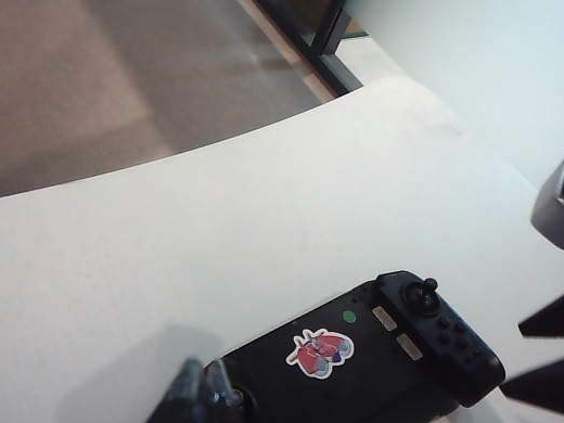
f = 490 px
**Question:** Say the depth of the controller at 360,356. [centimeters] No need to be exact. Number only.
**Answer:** 35

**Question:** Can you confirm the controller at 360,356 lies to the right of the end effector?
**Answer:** yep

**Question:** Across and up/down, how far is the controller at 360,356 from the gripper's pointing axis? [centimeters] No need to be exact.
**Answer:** 9 right and 20 down

